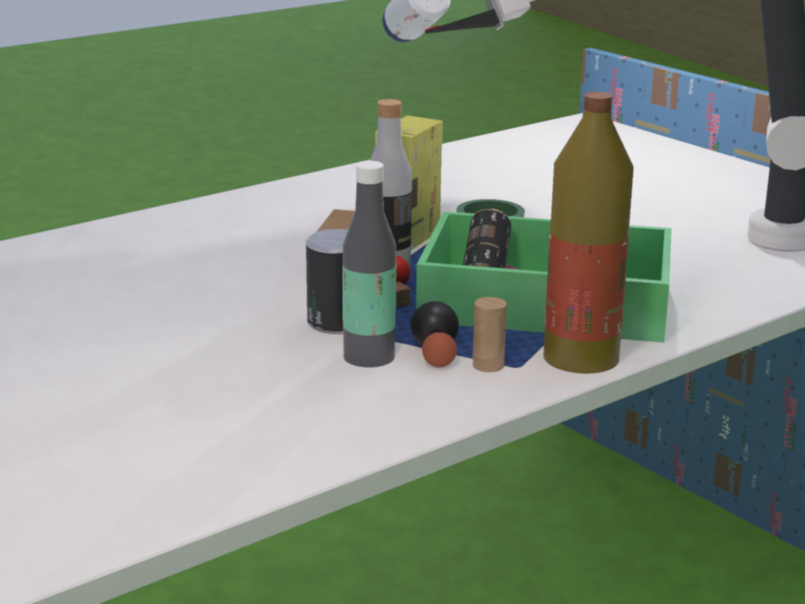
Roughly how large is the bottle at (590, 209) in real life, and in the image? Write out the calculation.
Physical span ≈ 31.7 cm
Endpoints: (579, 373), (599, 92)
Apparent span = √((599 - 579)² + (373 - 92)²) = 282 px
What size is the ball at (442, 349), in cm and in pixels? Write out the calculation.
Physical span ≈ 3.8 cm
Endpoints: (422, 349), (456, 349)
Apparent span = 456 - 422 = 34 px
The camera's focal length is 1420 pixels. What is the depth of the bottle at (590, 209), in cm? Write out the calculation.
Distance from the camera = focal length × physical span / apparent span = 1420 × 31.7 / 282 = 159.6 cm
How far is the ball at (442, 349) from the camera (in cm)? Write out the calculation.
Distance from the camera = focal length × physical span / apparent span = 1420 × 3.8 / 34 = 158.7 cm
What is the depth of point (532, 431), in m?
1.530
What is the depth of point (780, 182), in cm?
196.3
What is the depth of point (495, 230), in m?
1.788
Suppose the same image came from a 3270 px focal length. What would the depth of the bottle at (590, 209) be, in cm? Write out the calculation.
Distance from the camera = focal length × physical span / apparent span = 3270 × 31.7 / 282 = 367.6 cm
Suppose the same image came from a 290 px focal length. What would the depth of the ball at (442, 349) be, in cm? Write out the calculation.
Distance from the camera = focal length × physical span / apparent span = 290 × 3.8 / 34 = 32.4 cm
